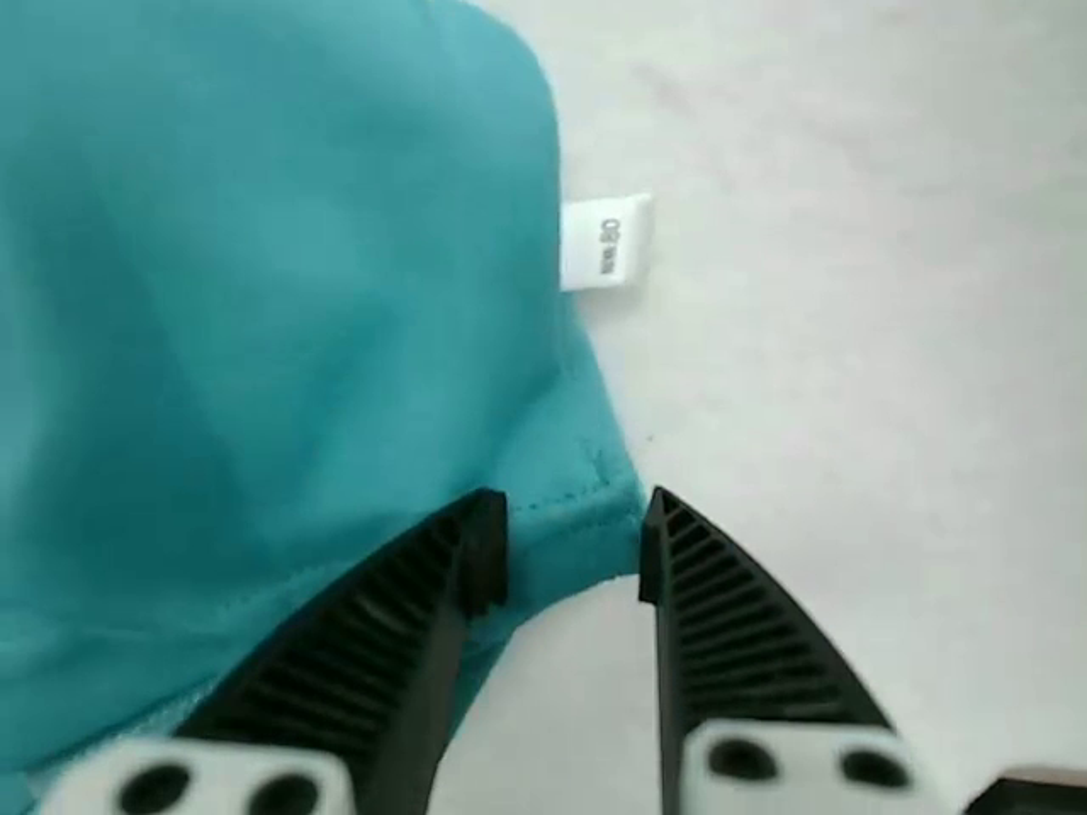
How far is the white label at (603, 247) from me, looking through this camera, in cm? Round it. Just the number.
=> 13
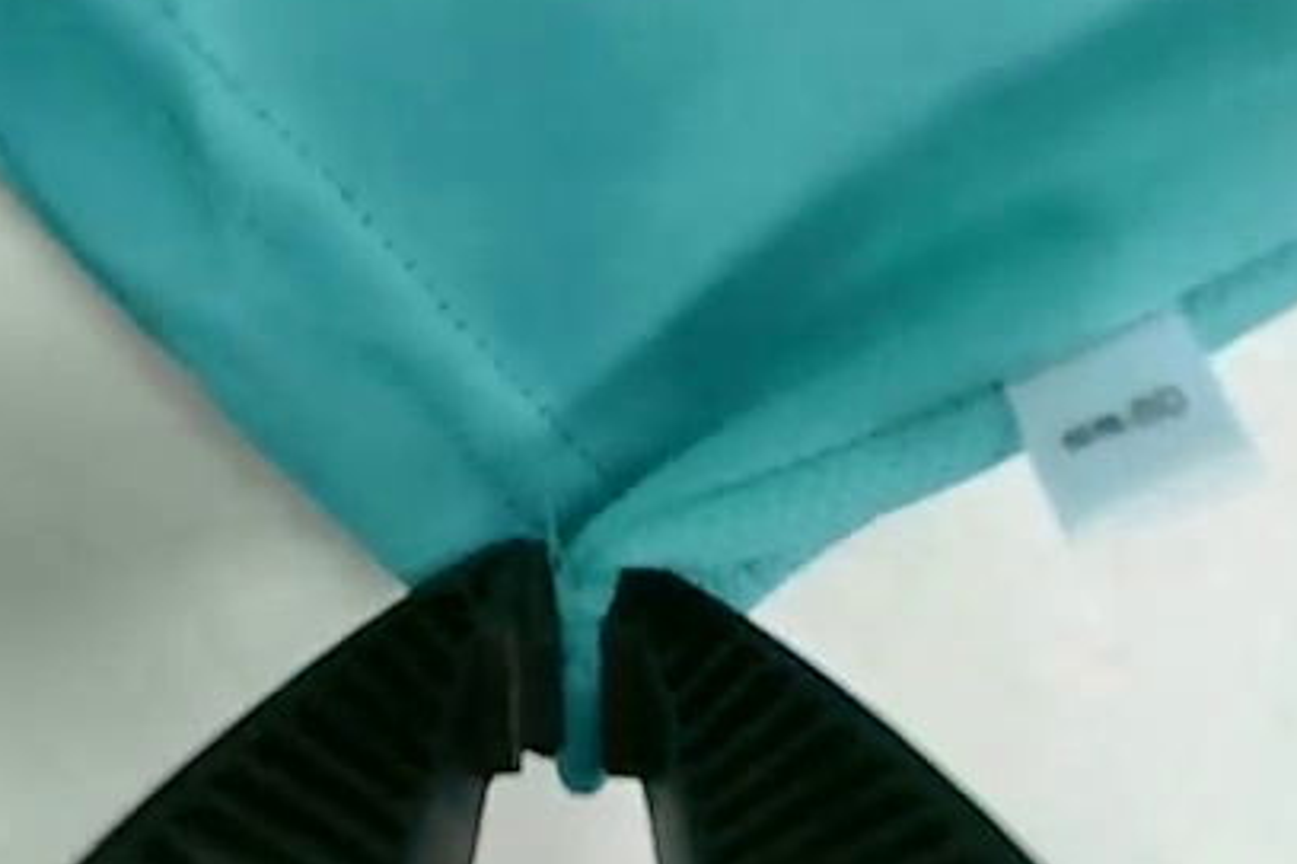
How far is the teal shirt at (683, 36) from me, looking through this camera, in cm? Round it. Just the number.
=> 11
